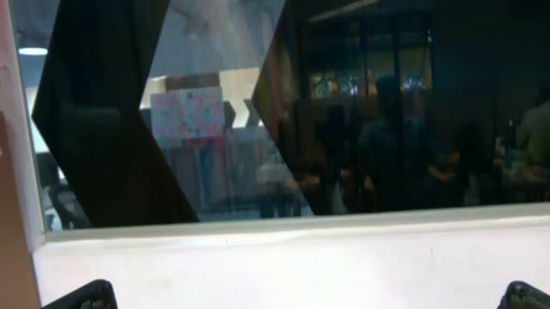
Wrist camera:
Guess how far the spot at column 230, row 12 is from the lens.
It's roughly 69.6 cm from the lens.
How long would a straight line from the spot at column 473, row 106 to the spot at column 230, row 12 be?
~44.1 cm
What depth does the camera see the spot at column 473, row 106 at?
Looks like 65.0 cm.
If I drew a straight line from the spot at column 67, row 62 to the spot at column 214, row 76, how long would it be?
It's about 27.0 cm.
